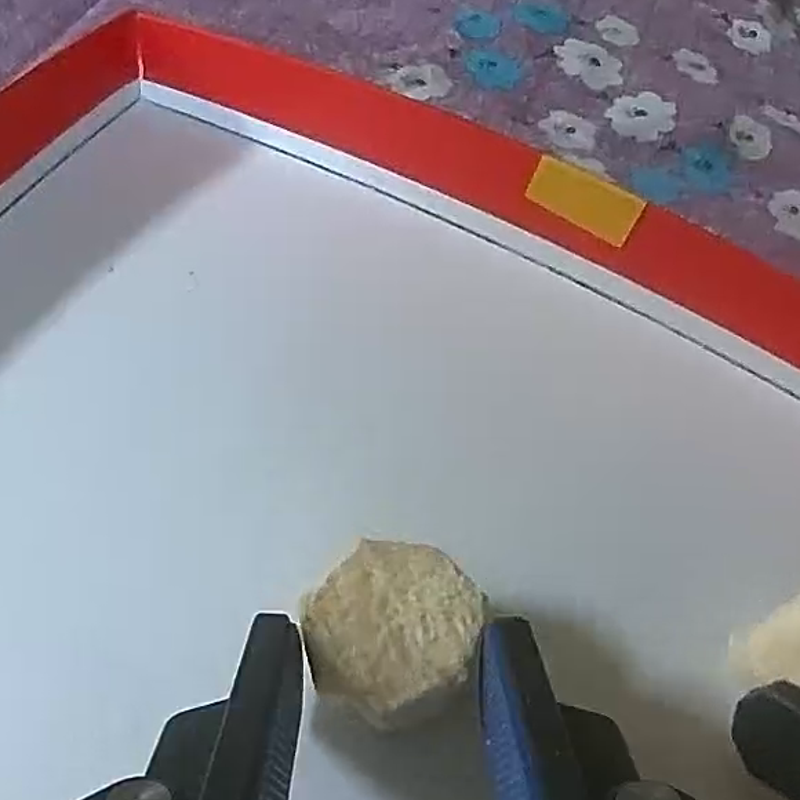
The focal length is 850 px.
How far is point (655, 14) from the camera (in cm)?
27.3
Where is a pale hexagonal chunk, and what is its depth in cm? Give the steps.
Position in the image: (393, 622)
Edge pixels: (329, 697), (457, 566)
Size in the image = √((457 - 329)² + (697 - 566)²) = 183 px
Real size ≈ 2.7 cm
Distance from the camera = focal length · real size / size in the image = 850 · 2.7 / 183 = 12.5 cm
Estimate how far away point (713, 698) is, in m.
0.141
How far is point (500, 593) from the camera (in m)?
0.147
